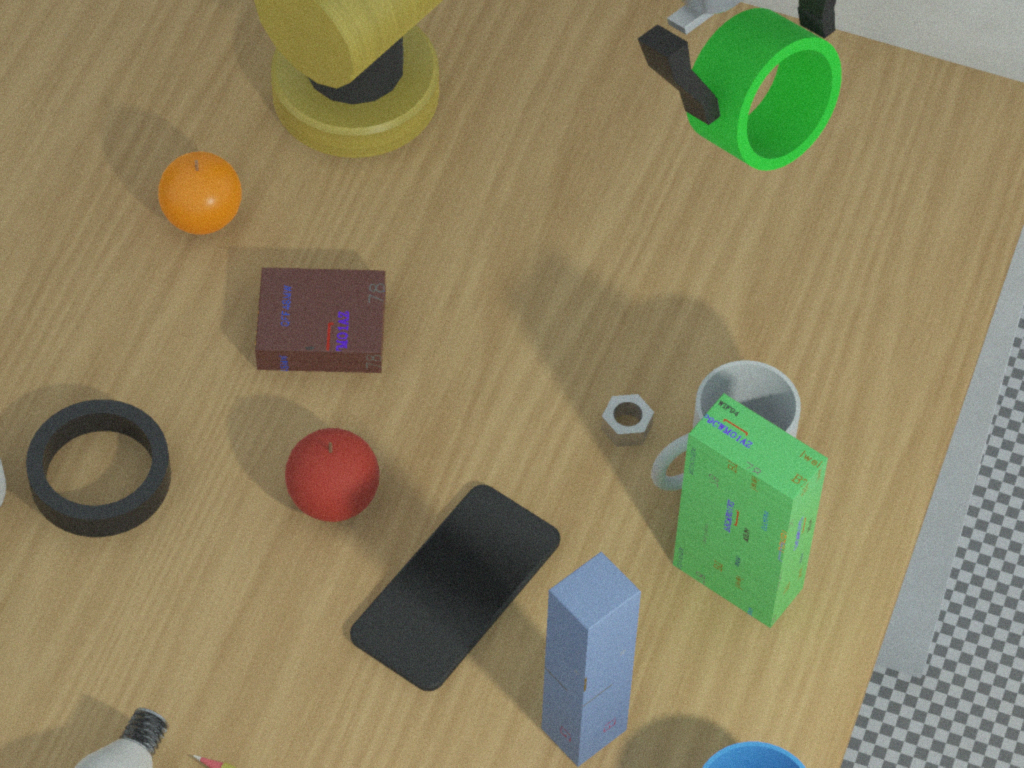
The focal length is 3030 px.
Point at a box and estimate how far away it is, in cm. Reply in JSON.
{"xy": [589, 658], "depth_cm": 188.0}
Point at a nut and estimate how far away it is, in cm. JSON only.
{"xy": [627, 408], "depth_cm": 215.0}
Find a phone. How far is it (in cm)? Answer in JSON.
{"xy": [455, 587], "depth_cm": 206.7}
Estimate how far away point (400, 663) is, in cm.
203.4
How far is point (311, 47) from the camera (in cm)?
219.8
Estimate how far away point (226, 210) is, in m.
2.208
